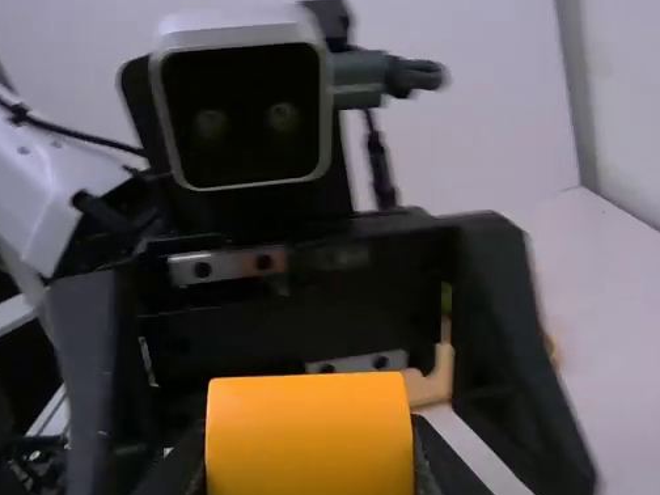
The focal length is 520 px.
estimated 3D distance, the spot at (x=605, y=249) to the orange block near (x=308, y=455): 66 cm
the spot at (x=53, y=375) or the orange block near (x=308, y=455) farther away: the spot at (x=53, y=375)
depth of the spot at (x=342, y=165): 17 cm
